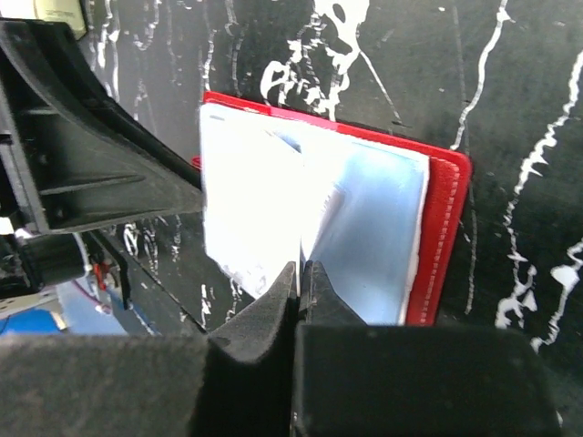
<question>The spot at pixel (317, 350) — depth, in millimetres? Answer in JSON.</question>
<answer>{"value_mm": 32}</answer>
<question>The spot at pixel (494, 58) — depth, in millimetres? Answer in JSON.</question>
<answer>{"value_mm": 118}</answer>
<question>The spot at pixel (239, 236) — depth, in millimetres? Answer in JSON.</question>
<answer>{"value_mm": 222}</answer>
<question>The spot at pixel (158, 147) — depth, in millimetres? Answer in JSON.</question>
<answer>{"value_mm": 239}</answer>
<question>The spot at pixel (502, 33) — depth, in millimetres? Answer in JSON.</question>
<answer>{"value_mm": 114}</answer>
<question>The spot at pixel (72, 24) — depth, in millimetres? Answer in JSON.</question>
<answer>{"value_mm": 338}</answer>
<question>distance from camera to the spot at pixel (531, 416), in millimetres? Answer in JSON.</question>
<answer>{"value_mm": 28}</answer>
